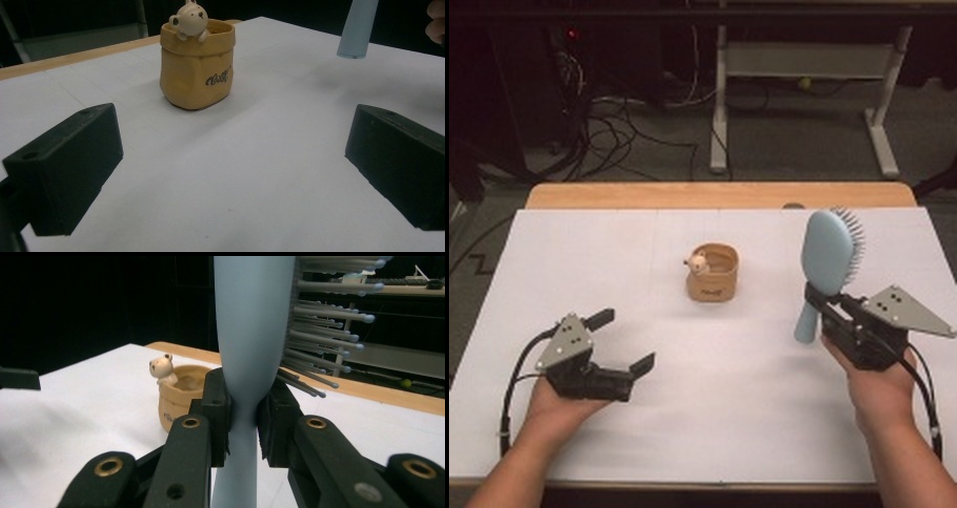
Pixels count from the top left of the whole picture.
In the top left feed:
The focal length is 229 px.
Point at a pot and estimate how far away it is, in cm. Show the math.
Position in the image: (196, 65)
Edge pixels: (162, 54), (233, 56)
Apparent size = √((233 − 162)² + (56 − 54)²) = 71 px
Real size ≈ 7.4 cm
Distance from the camera = focal length × real size / apparent size = 229 × 7.4 / 71 = 23.9 cm
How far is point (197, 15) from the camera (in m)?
0.189
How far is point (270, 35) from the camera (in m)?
0.494
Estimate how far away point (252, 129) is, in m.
0.226
